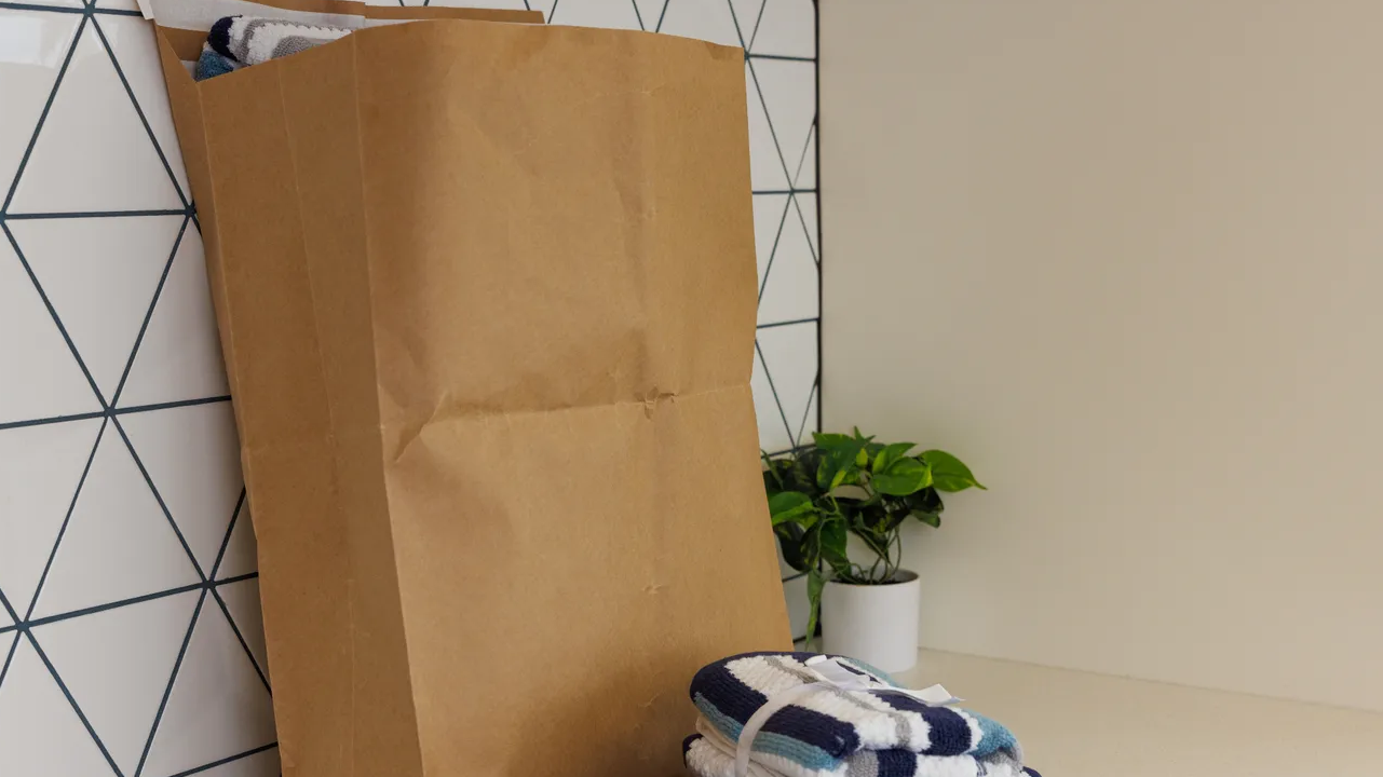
| dist the brown paper bag seen at x=485, y=426 to the potted plant seen at x=858, y=536 | 2 feet |
| the brown paper bag distance to camera | 4 feet |
